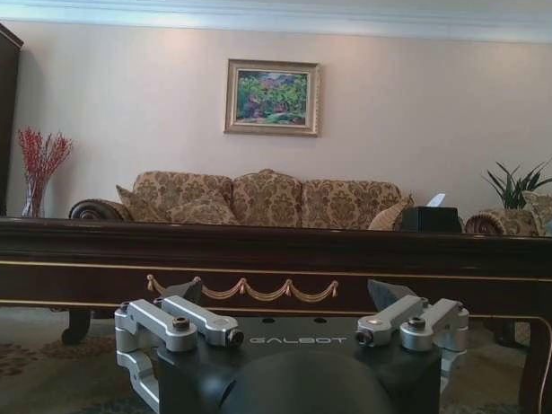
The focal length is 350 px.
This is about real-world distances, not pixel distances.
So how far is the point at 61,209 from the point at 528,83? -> 420 cm
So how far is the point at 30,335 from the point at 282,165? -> 207 cm
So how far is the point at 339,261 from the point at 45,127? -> 308 cm
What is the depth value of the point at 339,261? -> 85 cm
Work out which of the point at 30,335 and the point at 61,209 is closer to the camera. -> The point at 30,335
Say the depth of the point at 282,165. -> 299 cm
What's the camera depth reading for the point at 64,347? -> 143 cm
